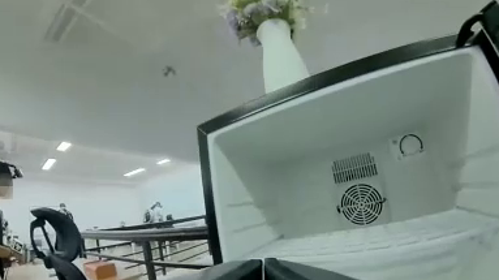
Camera distance of the fan vent?
1. 651 mm
2. 361 mm
2
In this image, is the fan vent narrower than 30 mm?
1. No
2. Yes
1
